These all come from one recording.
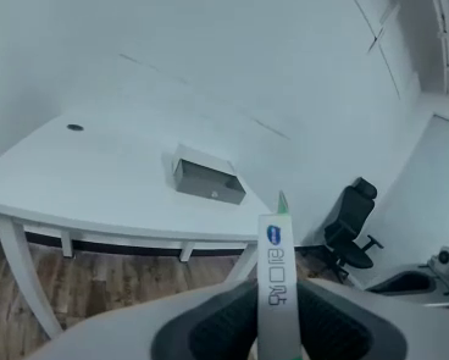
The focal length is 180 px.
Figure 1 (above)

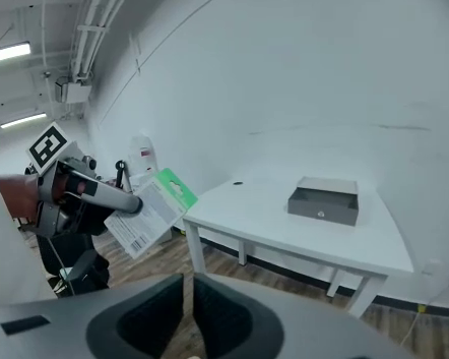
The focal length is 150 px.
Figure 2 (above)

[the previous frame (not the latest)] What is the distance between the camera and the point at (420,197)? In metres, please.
Approx. 1.26m.

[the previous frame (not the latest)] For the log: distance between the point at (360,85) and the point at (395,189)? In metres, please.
Approx. 1.38m.

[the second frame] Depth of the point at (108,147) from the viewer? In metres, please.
Approx. 2.53m.

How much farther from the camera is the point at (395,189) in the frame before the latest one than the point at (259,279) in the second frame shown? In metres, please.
0.51m.

